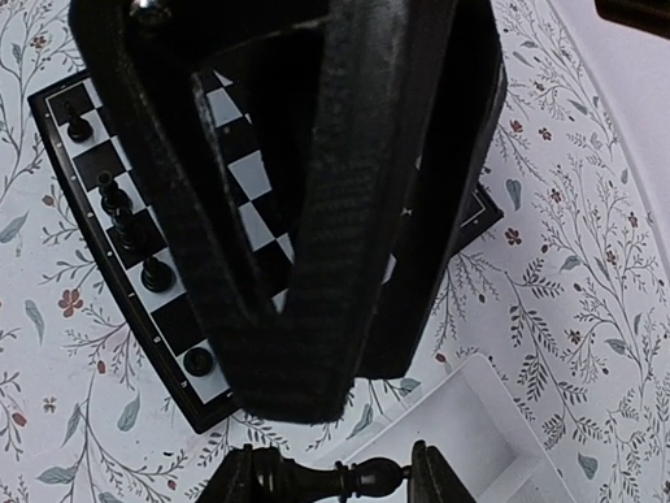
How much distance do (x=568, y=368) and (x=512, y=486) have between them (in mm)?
119

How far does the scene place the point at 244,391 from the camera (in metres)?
0.060

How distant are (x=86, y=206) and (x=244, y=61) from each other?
217 mm

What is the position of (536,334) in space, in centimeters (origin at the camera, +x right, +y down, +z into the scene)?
(16.8, 7.0, 33.9)

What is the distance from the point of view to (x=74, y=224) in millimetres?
272

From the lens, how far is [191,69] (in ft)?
0.226

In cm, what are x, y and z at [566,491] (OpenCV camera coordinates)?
(17.3, 18.0, 26.7)

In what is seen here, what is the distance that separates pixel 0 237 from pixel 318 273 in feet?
1.011

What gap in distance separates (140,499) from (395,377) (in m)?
0.231

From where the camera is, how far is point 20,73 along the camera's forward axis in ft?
0.957

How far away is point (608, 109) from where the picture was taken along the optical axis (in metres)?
0.490

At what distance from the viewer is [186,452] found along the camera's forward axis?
0.247 m

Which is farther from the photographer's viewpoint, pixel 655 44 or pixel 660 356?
pixel 655 44

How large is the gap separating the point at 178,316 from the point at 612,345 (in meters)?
0.377

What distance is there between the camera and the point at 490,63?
0.087 meters

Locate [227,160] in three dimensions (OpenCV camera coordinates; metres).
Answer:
(-0.075, -0.063, 0.298)

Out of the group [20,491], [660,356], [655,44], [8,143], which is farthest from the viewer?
[655,44]

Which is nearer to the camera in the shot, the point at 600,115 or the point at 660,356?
the point at 660,356

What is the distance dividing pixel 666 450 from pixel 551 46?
0.501 m

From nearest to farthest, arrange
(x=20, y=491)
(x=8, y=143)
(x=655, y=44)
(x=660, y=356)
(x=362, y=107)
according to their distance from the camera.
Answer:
1. (x=362, y=107)
2. (x=20, y=491)
3. (x=8, y=143)
4. (x=660, y=356)
5. (x=655, y=44)

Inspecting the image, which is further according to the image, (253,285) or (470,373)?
(470,373)

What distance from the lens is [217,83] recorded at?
0.318m

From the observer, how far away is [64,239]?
266 mm
